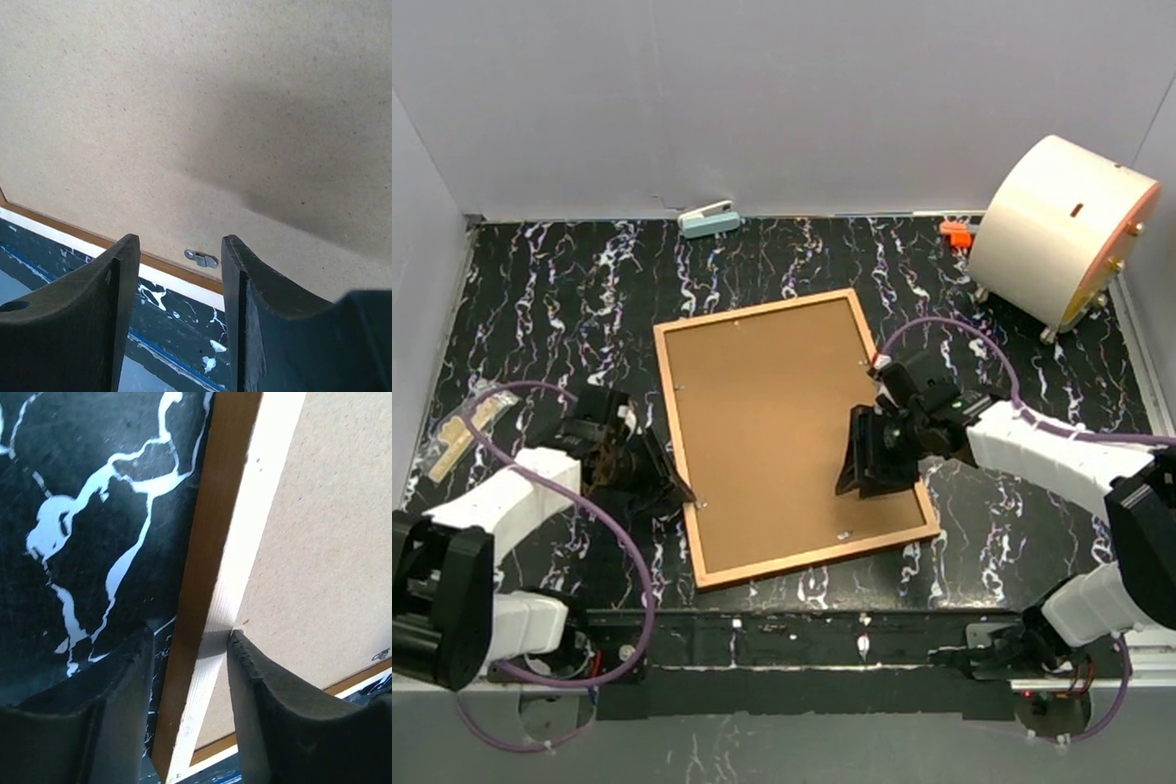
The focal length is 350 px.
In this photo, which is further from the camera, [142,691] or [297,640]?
[297,640]

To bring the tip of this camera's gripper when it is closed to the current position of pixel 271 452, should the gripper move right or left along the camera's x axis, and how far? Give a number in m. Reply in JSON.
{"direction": "right", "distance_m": 0.024}

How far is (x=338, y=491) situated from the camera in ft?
0.458

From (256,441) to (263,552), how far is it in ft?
0.167

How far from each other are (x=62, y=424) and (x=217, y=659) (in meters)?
0.108

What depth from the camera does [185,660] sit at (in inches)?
6.01

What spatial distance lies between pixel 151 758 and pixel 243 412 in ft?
0.657

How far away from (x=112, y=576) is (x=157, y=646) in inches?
1.90

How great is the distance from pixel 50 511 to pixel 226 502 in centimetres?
5.1

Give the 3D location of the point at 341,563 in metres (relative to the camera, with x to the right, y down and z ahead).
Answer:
(0.072, -0.012, 0.175)

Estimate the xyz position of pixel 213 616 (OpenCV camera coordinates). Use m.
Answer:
(0.007, 0.011, 0.135)

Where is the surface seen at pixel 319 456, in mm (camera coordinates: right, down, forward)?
(43, -46, 123)

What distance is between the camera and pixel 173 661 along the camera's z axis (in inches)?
6.37

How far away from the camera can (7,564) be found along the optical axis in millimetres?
101

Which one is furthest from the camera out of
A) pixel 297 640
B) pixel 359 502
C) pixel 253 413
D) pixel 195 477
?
pixel 297 640

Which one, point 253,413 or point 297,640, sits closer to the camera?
point 253,413

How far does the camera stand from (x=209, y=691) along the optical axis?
0.552 ft

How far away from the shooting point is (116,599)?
12.9 centimetres

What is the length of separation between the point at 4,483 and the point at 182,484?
0.169 ft

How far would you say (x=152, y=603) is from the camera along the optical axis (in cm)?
14.0

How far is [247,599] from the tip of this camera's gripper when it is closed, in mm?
29

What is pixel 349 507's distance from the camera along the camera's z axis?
0.491ft

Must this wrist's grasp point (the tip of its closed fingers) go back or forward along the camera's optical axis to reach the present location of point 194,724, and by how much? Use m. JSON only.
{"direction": "forward", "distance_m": 0.031}

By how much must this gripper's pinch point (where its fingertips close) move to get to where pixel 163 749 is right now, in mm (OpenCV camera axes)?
(-15, 72, 48)

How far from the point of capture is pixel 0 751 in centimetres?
3.9

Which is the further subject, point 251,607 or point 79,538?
point 251,607

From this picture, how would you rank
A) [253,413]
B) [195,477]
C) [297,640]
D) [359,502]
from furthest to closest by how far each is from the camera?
[297,640]
[359,502]
[195,477]
[253,413]
